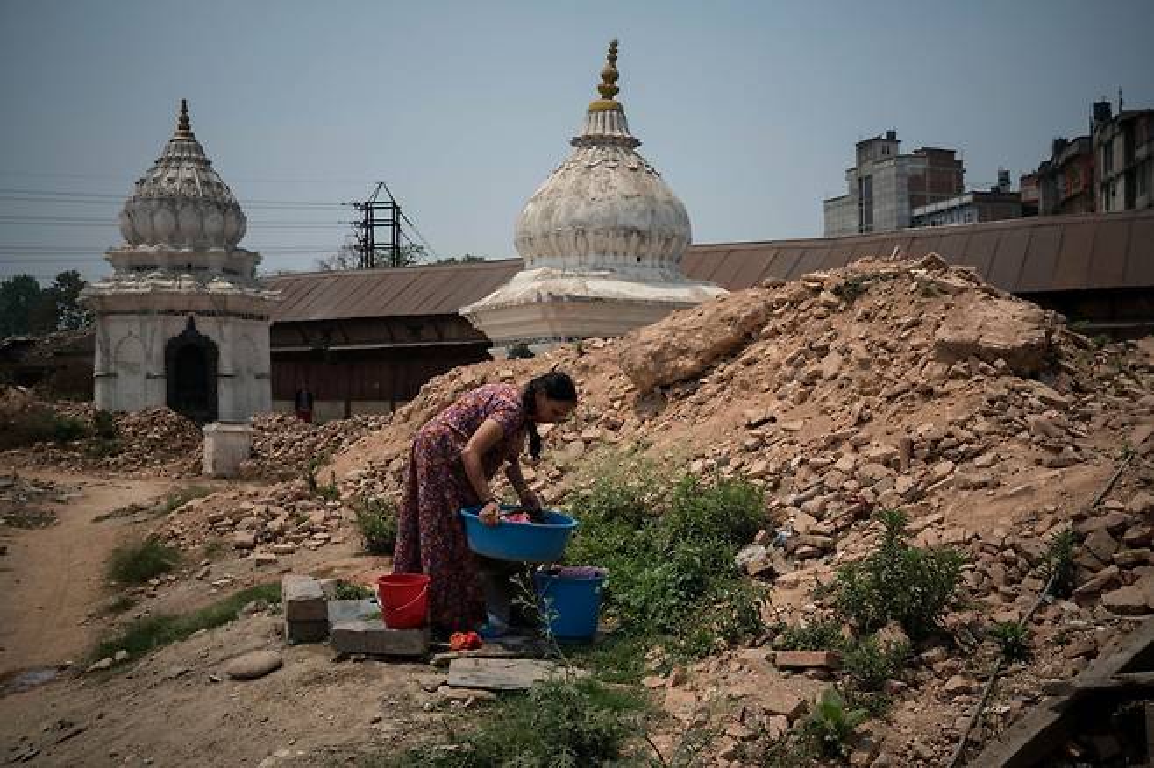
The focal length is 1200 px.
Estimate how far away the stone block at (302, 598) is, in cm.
689.1
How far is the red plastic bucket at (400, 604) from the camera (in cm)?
640.2
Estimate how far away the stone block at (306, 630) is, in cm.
688.7
